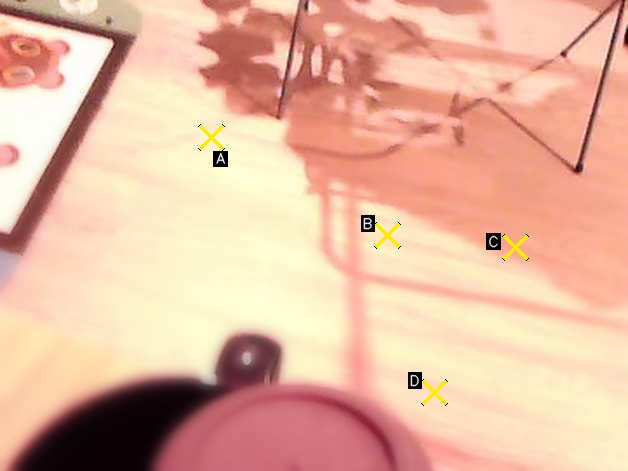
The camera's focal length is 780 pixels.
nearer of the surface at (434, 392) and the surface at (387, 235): The surface at (434, 392).
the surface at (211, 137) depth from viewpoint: 1.53 metres.
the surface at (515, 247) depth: 1.47 metres.
